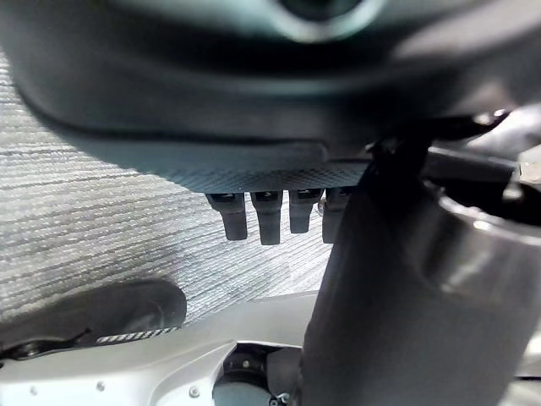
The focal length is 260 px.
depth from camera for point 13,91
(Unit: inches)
7 in
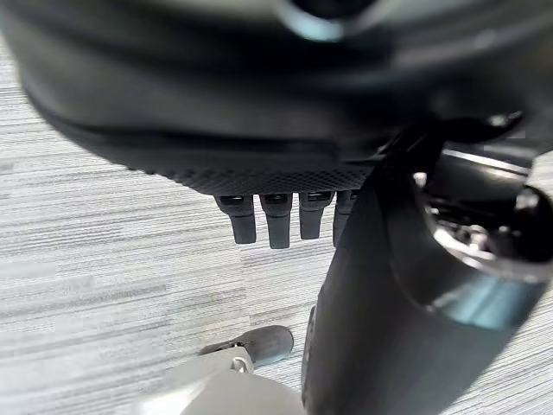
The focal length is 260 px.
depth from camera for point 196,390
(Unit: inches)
10 in
